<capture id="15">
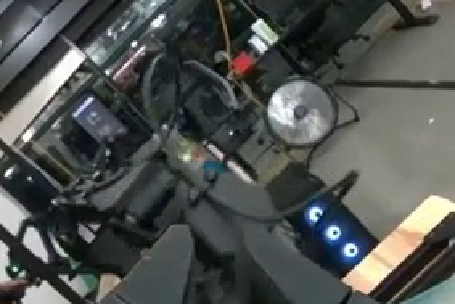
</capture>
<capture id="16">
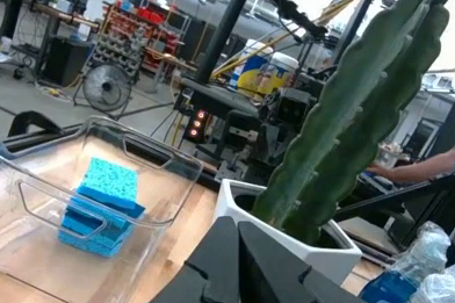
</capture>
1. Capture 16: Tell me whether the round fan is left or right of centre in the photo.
Left.
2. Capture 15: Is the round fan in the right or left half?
Right.
